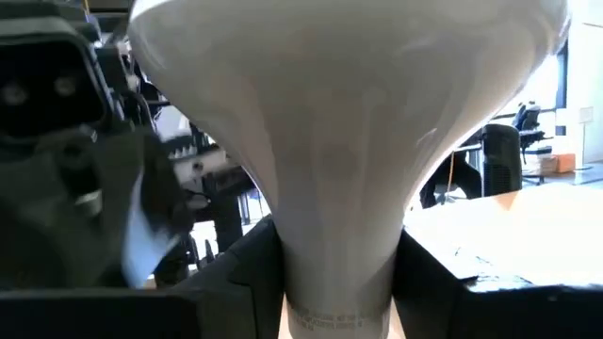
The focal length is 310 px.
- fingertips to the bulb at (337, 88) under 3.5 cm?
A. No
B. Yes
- A
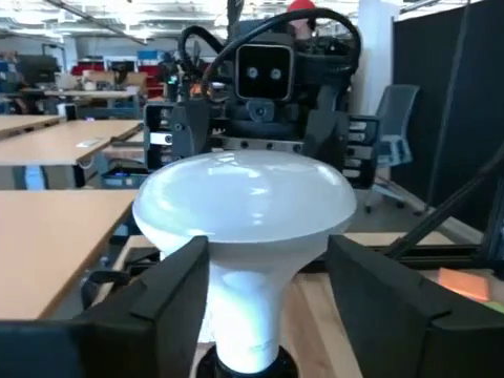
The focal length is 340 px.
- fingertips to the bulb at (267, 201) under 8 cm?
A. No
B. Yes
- B
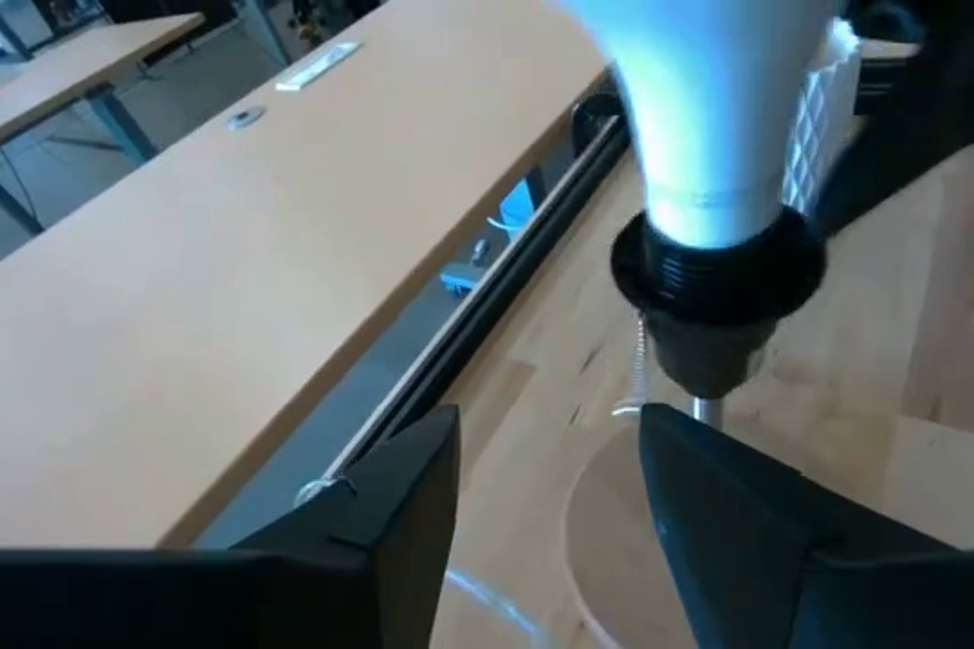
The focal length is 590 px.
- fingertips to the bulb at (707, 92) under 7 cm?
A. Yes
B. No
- B
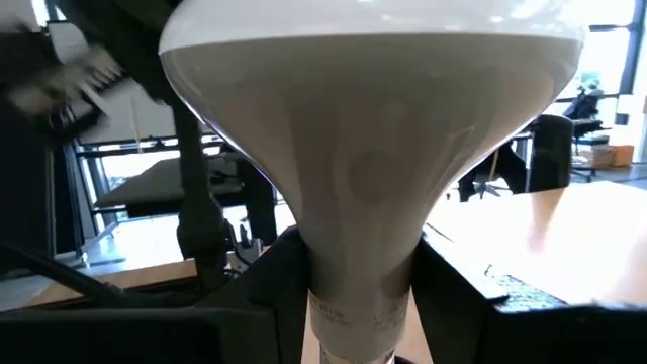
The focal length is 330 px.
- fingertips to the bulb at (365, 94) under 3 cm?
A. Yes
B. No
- B
